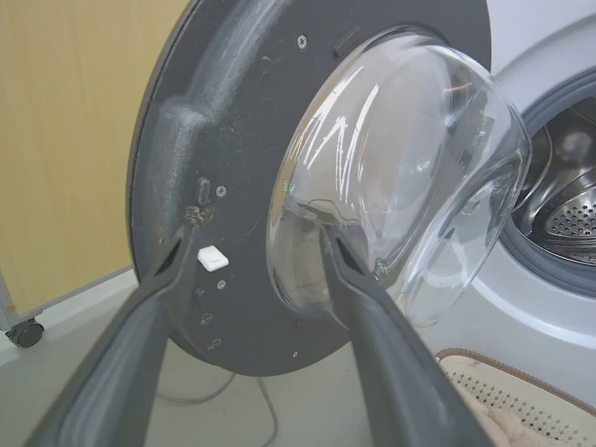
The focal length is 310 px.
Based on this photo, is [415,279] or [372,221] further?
[415,279]

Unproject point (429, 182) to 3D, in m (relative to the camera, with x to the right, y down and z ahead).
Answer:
(0.107, -0.033, 0.257)

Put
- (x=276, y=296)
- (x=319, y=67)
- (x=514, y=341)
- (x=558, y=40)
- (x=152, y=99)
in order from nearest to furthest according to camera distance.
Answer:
1. (x=152, y=99)
2. (x=319, y=67)
3. (x=276, y=296)
4. (x=558, y=40)
5. (x=514, y=341)

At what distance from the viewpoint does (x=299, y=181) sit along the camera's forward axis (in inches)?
8.93

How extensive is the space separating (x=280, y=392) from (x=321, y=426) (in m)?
0.102

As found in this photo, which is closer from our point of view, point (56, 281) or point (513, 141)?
point (513, 141)

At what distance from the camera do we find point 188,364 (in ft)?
2.163

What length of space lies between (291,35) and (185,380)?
2.200 ft

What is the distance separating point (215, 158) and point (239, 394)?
1.928ft

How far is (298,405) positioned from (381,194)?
0.542 meters

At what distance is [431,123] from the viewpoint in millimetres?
247

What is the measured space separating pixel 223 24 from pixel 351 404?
0.688 metres

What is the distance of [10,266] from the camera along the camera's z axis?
0.534m

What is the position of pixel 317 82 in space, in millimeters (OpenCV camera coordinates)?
(14, -99, 214)

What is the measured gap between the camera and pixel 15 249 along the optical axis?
0.532m

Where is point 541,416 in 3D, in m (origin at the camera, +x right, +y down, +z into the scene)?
(0.420, 0.333, 0.546)

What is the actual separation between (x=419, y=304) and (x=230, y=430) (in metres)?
0.460

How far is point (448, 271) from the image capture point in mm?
316

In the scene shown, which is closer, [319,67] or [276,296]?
[319,67]

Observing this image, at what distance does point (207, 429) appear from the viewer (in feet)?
1.792

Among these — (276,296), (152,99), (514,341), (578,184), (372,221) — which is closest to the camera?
(152,99)

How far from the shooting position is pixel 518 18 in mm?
409

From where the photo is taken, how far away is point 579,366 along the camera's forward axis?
52.2 cm
